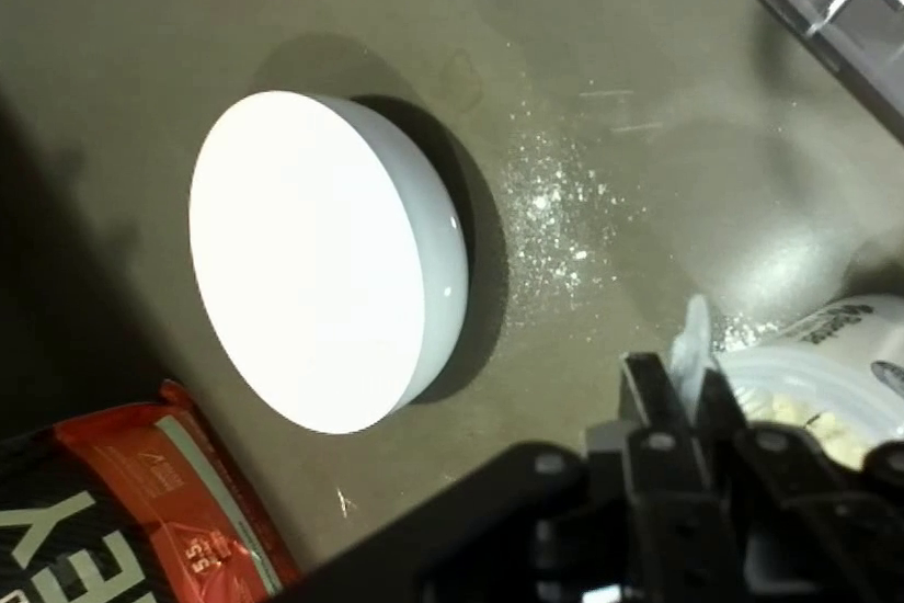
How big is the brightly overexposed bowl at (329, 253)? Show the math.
Physical span ≈ 15.8 cm
Edges: (257, 94), (395, 409)
Span in pixels = √((395 − 257)² + (409 − 94)²) = 344 px
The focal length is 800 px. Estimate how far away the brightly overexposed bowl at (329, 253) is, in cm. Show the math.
Depth = focal length × physical span / span in pixels = 800 × 15.8 / 344 = 36.7 cm
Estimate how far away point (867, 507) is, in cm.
10.2
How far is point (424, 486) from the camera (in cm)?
47.6
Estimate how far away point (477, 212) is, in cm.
39.9
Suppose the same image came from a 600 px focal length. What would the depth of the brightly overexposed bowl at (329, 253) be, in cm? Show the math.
Depth = focal length × physical span / span in pixels = 600 × 15.8 / 344 = 27.6 cm
